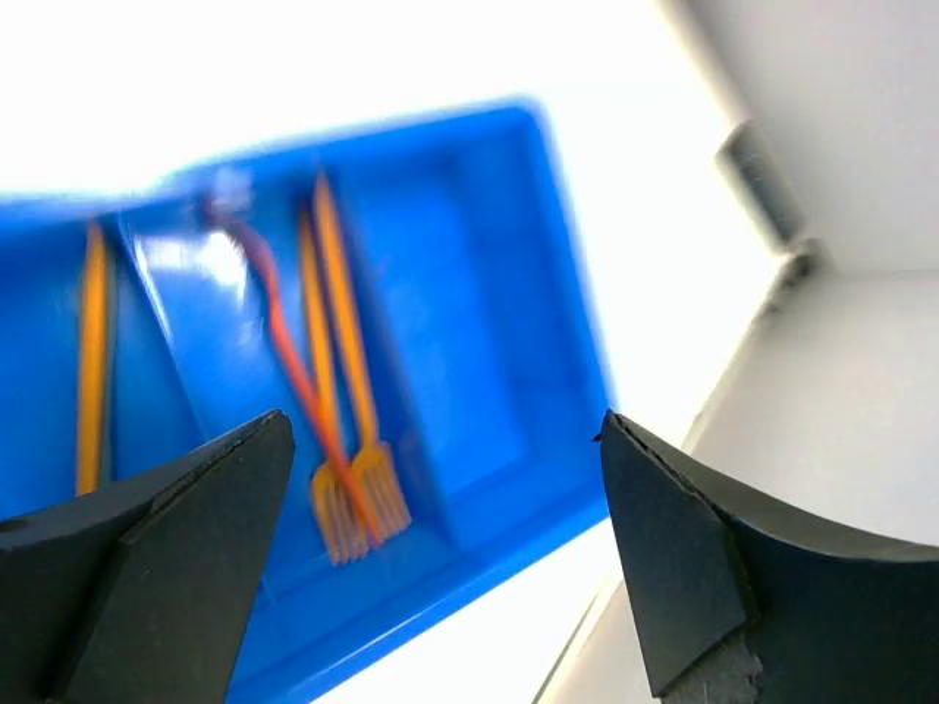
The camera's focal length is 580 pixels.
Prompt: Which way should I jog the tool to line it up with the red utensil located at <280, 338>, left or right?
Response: It's left for the red utensil located at <280, 338>.

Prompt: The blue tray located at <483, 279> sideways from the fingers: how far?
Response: Approximately 1.3 cm right.

